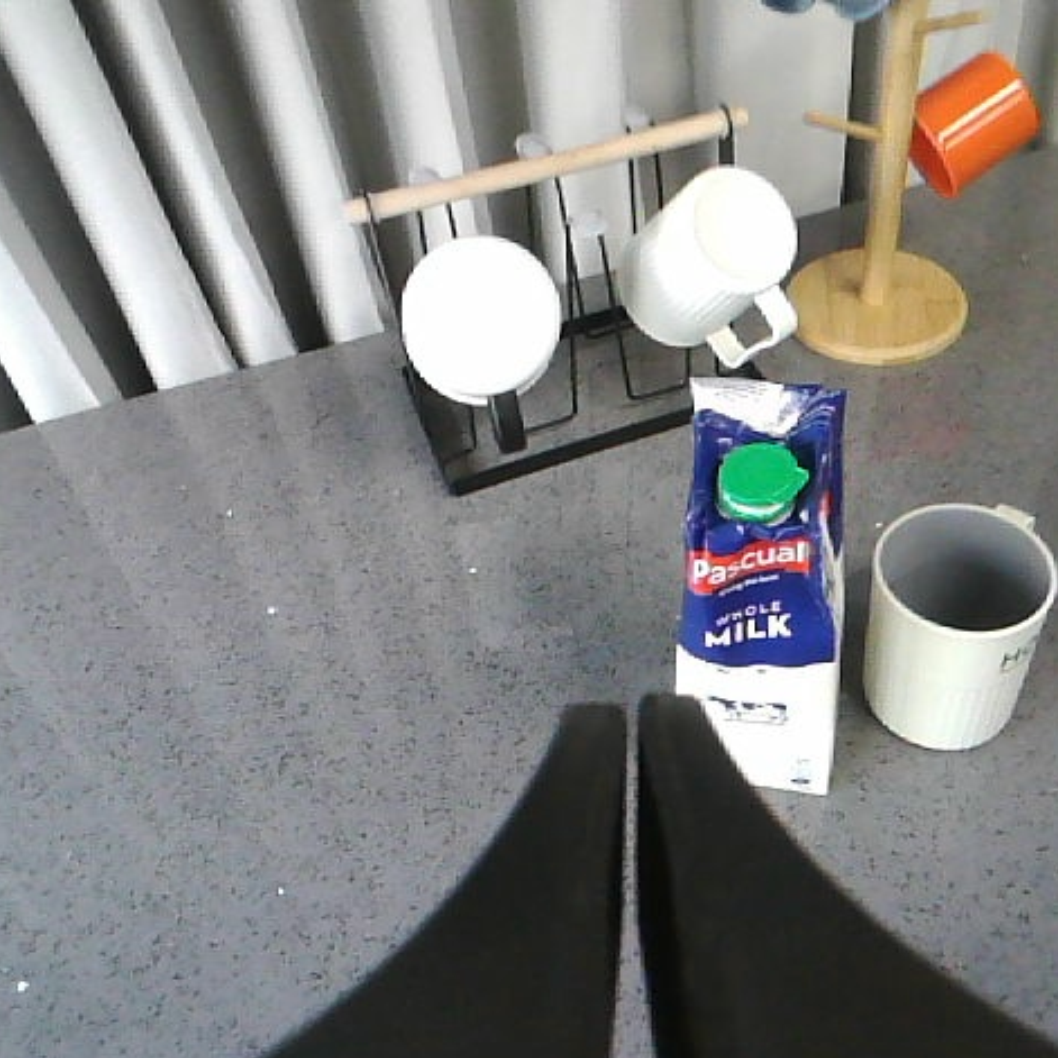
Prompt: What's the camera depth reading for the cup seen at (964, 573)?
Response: roughly 55.9 centimeters

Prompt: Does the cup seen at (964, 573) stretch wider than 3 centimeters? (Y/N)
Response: Y

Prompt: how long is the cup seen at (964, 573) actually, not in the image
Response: roughly 11.9 centimeters

